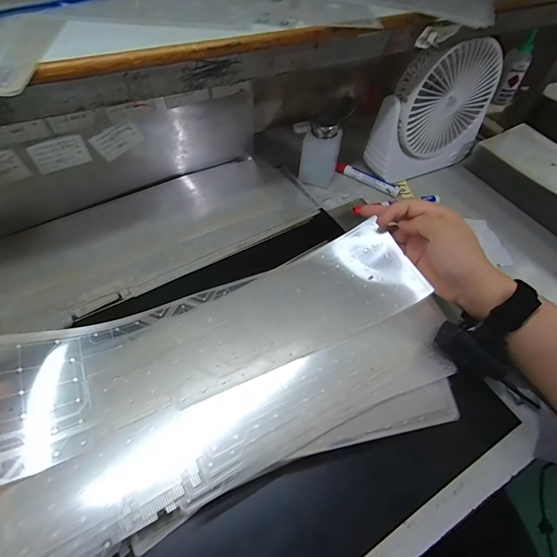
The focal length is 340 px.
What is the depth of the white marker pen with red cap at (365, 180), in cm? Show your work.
Opposite edges: (335, 166), (400, 194)
True span: about 11.6 cm
Span in the image = sqrt((400 - 335)^2 + (194 - 166)^2) = 71 px
Depth = focal length * true span / span in the image = 340 * 11.6 / 71 = 55.5 cm
